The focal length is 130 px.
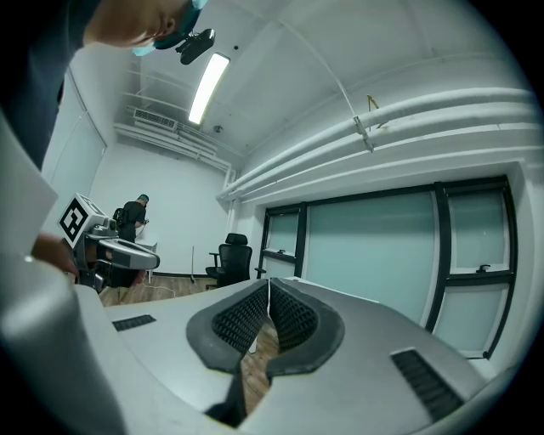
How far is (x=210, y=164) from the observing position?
8.837ft

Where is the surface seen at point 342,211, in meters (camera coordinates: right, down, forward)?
(0.917, -0.038, 1.553)

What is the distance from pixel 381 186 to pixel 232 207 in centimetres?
270.8

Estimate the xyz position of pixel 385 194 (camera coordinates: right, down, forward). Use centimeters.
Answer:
(125.6, -23.0, 113.8)

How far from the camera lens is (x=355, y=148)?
941 mm

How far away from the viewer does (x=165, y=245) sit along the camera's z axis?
2.220m

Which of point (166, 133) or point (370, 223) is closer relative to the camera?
point (370, 223)

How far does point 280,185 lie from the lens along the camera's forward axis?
78.76 inches

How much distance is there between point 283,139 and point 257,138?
2.533 ft

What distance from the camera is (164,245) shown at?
7.241ft

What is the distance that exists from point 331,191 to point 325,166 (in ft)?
1.017

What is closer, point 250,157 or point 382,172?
point 382,172

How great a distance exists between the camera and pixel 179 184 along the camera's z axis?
2.513 metres

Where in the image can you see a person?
(134, 217)

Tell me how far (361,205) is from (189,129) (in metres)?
3.379

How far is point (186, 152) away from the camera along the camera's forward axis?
7.568ft

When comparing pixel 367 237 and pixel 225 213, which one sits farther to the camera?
pixel 225 213

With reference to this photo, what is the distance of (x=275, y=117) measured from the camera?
205.9 cm
